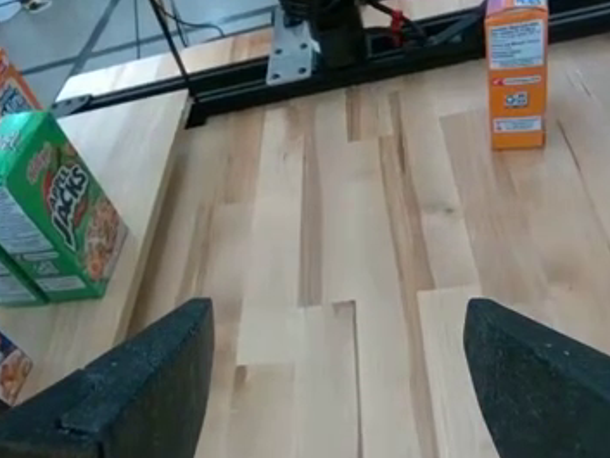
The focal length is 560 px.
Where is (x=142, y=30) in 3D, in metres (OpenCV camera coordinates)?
(-0.882, -1.075, 2.989)

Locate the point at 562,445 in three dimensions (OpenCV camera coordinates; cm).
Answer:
(3.4, 2.9, 7.6)

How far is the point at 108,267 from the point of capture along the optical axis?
422mm

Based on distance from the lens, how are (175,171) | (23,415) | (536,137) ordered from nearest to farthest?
(23,415) < (536,137) < (175,171)

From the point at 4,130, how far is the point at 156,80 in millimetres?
319

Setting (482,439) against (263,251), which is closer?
(482,439)

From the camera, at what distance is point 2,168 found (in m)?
0.33

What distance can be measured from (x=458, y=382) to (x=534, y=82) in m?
0.23

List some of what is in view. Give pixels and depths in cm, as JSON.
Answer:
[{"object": "shelf boxes", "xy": [18, 209], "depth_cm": 34.2}, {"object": "table", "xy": [424, 237], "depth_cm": 43.3}]

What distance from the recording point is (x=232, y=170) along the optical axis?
1.808 ft

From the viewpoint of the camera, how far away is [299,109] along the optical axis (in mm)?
596

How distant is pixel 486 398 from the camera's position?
9.7cm

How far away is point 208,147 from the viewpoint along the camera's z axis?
58.9 cm

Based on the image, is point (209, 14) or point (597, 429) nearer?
point (597, 429)

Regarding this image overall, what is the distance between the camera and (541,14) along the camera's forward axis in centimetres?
38.8

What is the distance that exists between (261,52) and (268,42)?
2.2 centimetres

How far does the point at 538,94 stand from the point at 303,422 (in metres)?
0.30

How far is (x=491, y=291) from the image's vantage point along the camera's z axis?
38.5 cm
